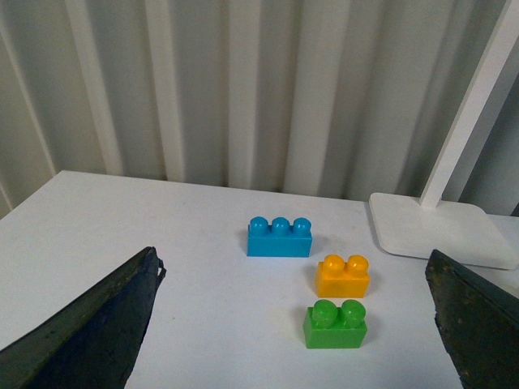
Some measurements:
Q: Would the yellow block located at (342, 276) go between two walls 20 centimetres apart? Return a boolean.
A: true
